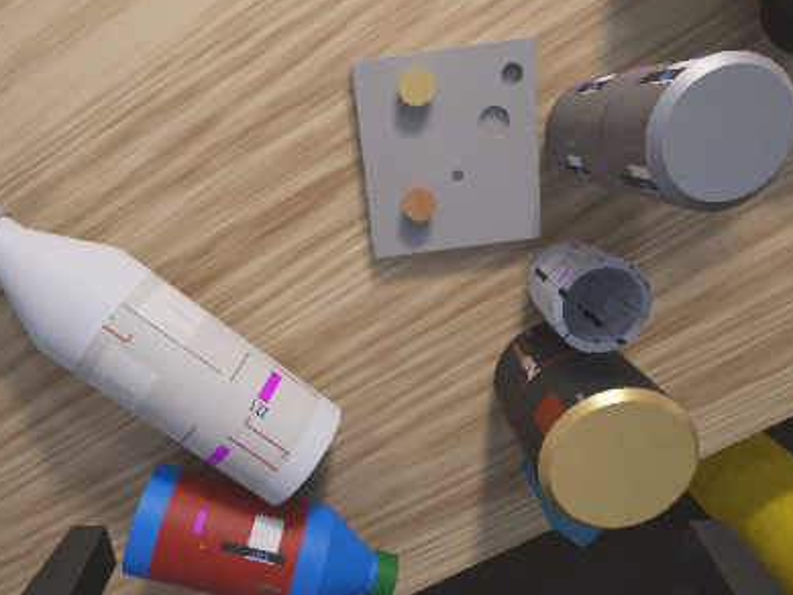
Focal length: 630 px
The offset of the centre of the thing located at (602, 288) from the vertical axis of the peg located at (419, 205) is 0.099 m.
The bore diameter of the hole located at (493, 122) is 0.016 m.
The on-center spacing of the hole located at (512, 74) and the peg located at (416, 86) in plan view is 0.050 m.
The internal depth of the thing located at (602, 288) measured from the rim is 0.052 m.
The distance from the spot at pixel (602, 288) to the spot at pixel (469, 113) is 0.124 m.
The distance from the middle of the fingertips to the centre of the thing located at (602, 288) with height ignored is 0.116 m.
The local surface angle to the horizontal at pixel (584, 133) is 90 deg.
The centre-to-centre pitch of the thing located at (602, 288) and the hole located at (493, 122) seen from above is 0.099 m.
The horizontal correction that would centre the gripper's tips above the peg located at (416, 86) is 0.093 m.
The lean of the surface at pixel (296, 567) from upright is 63 deg.
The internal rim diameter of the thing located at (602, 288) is 0.040 m.
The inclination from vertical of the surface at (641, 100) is 0 deg.
